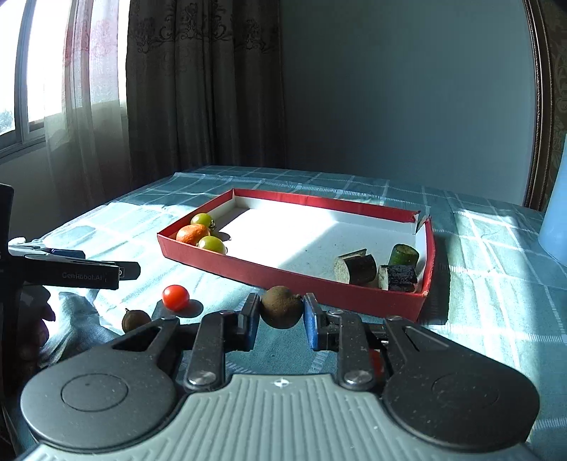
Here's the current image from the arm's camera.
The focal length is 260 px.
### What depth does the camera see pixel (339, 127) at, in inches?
I'd estimate 46.9 in.

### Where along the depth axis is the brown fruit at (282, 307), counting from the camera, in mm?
125 mm from the camera.

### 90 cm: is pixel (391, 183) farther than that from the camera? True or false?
False.

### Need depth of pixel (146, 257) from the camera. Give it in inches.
The depth is 13.0 in.

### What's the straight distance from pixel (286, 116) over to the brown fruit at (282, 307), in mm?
Straight line: 1400 mm.

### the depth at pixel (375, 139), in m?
Depth: 1.100 m.

